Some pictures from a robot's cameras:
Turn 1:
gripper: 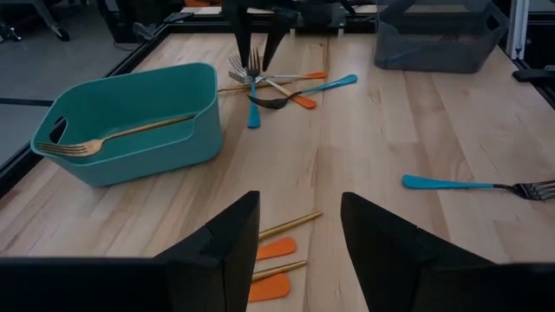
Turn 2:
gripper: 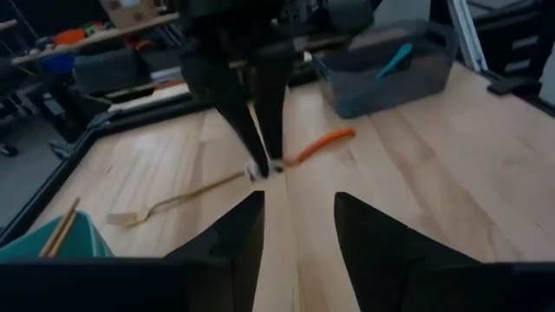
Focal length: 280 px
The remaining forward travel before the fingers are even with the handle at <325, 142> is 293 mm.
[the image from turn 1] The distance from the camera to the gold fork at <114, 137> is 348 mm.
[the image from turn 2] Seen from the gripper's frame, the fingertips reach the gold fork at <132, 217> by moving 206 mm to the left, 145 mm down and 224 mm forward.
